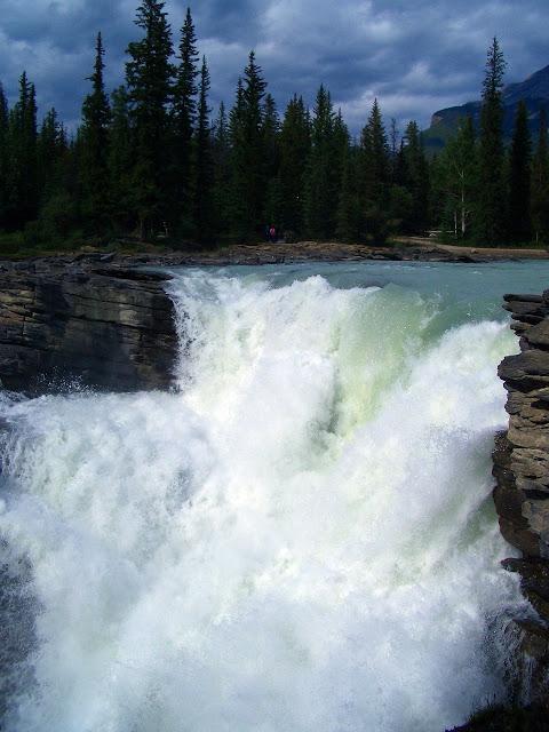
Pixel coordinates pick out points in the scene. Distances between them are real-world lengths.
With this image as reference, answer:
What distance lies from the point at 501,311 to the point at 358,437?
3.35 m

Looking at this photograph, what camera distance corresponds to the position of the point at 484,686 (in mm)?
7352

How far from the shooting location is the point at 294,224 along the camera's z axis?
50.5 meters

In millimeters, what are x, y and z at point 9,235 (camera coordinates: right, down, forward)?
(-17486, -8649, 44844)

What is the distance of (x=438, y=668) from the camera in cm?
747

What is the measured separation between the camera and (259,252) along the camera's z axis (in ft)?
121

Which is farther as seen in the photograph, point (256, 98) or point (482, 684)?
point (256, 98)

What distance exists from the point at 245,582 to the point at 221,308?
725cm

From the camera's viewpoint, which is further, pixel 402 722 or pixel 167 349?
pixel 167 349

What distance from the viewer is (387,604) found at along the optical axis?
828 centimetres

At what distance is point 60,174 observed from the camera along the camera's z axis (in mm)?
48188

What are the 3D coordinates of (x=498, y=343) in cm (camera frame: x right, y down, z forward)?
(332, -33, 1009)

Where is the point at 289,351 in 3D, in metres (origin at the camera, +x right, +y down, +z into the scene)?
(0.30, -0.28, 13.10)

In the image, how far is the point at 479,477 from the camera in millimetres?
8672

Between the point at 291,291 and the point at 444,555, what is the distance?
24.3 feet

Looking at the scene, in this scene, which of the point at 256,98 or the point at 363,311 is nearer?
the point at 363,311

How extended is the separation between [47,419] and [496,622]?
9.18 m

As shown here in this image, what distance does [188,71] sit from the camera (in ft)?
148

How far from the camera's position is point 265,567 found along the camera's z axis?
9.55 m

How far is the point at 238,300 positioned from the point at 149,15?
3142 centimetres

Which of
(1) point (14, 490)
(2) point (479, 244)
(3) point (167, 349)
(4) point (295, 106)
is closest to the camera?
(1) point (14, 490)

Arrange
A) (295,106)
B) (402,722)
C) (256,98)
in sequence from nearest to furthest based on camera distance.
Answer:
(402,722)
(256,98)
(295,106)

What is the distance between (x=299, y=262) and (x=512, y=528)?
2248 cm
